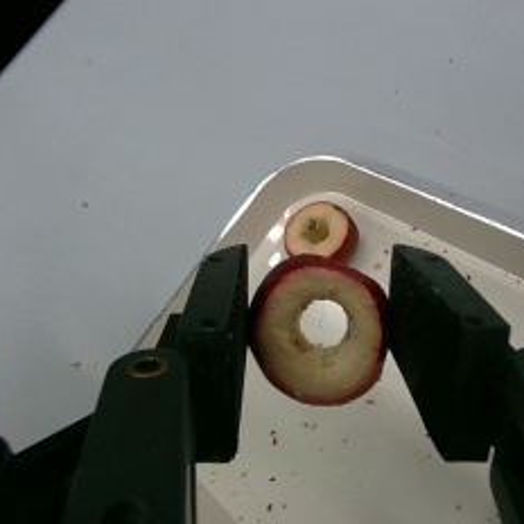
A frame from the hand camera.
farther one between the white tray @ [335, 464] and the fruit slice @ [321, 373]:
white tray
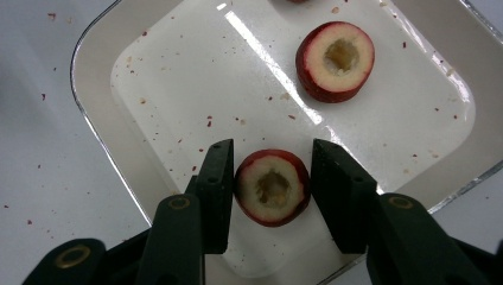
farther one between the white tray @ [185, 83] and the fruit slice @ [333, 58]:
white tray
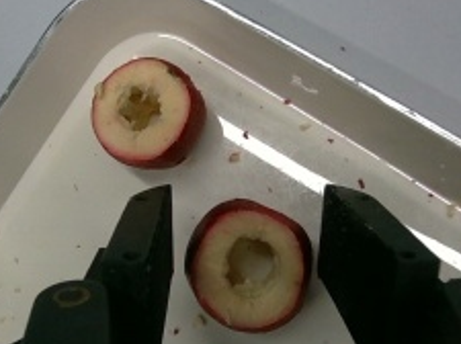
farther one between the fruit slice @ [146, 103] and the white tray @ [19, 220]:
white tray
